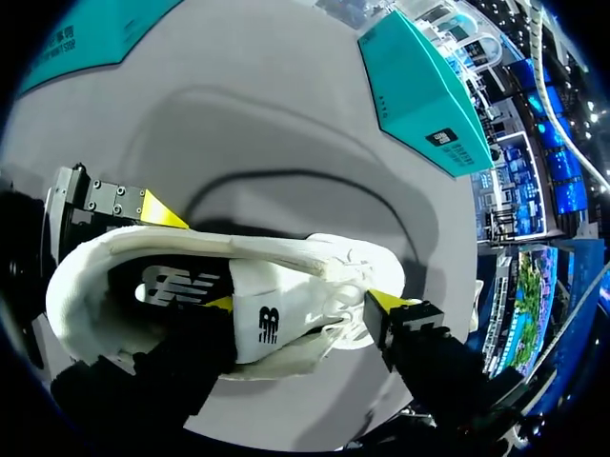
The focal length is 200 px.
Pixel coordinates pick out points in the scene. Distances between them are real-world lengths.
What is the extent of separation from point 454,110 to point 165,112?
0.373 m

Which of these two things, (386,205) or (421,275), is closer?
(386,205)

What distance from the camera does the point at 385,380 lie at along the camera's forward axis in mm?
254

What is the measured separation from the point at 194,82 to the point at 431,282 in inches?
19.79

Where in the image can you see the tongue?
[272, 324]

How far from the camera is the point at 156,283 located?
99 mm

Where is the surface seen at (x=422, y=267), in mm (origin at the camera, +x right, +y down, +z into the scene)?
(210, 88, 324)

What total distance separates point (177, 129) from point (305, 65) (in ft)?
0.693

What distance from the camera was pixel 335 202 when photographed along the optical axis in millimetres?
235

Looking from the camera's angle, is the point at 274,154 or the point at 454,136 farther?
the point at 454,136

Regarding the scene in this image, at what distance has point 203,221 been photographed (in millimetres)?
161

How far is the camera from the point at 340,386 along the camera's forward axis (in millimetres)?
208

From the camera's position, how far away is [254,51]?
7.95 inches

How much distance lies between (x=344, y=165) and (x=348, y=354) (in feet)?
0.824

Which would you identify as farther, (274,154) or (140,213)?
(274,154)

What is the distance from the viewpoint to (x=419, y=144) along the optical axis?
33.1 cm

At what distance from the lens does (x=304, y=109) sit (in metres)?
0.230

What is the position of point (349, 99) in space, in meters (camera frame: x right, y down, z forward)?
(0.064, -0.191, 0.277)
